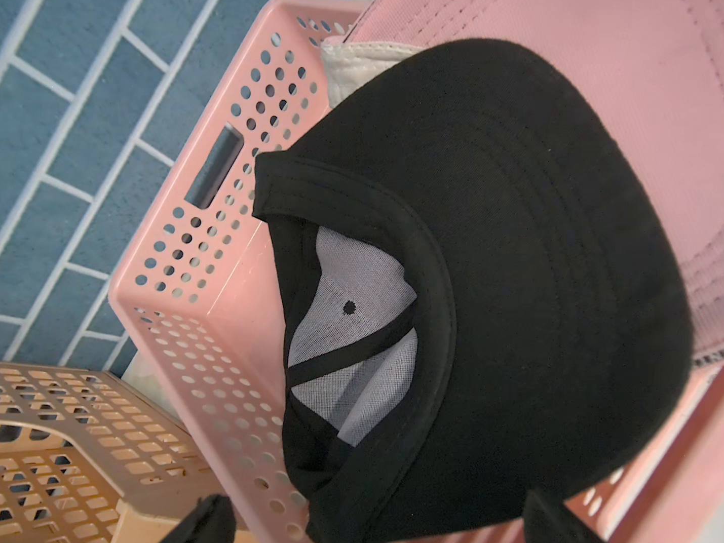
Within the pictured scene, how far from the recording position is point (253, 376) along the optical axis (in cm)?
27.1

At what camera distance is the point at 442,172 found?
13.0 centimetres

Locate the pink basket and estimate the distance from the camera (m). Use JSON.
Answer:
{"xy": [196, 348], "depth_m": 0.261}

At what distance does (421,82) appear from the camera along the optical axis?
0.445 feet

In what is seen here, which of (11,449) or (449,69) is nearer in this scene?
(449,69)

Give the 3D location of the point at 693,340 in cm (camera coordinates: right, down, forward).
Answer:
(8.8, 1.7, 8.5)

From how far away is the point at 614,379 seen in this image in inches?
3.57

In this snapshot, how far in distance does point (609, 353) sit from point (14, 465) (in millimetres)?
465

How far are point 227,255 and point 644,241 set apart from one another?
0.30 meters

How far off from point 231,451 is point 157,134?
27.6 cm

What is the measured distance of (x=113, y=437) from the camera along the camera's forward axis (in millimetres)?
245

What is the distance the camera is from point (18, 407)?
25.2 cm

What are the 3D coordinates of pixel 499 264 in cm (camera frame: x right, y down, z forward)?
(4.7, -0.2, 11.4)

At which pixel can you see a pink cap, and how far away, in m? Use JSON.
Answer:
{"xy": [691, 137], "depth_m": 0.101}

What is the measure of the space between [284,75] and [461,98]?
0.21m

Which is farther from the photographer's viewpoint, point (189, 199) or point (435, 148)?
point (189, 199)

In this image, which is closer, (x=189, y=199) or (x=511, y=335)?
(x=511, y=335)

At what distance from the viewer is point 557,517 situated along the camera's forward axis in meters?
0.07

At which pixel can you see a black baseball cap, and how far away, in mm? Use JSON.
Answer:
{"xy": [507, 272], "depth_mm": 112}

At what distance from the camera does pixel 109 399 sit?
1.022 ft
